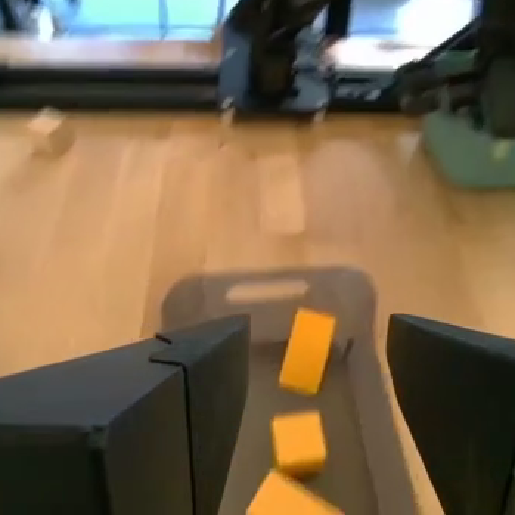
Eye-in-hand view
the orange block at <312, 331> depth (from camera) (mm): 347
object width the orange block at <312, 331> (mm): 29
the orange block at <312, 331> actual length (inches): 2.4
